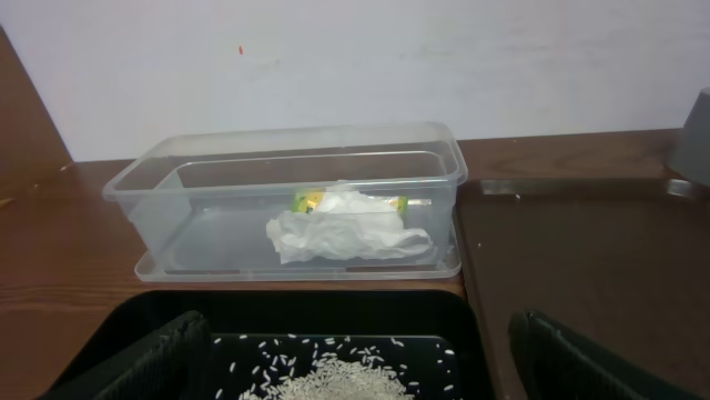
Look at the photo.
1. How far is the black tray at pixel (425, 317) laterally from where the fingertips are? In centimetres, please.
5.3 centimetres to the right
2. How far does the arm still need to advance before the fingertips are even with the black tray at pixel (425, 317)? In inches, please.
around 5.4 inches
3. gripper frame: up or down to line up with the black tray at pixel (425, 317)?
down
